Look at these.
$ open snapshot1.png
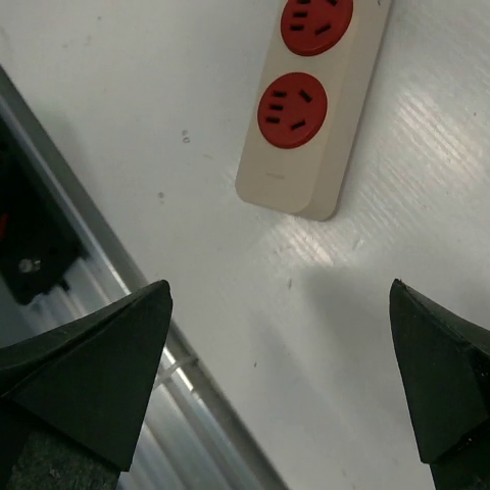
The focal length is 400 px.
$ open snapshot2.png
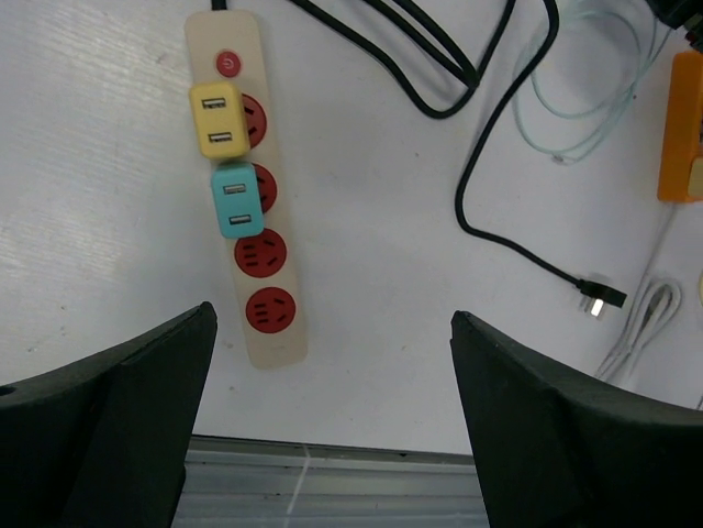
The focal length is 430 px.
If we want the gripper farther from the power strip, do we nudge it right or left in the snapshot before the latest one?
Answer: Left
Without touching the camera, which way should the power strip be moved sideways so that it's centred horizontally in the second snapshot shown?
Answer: Right
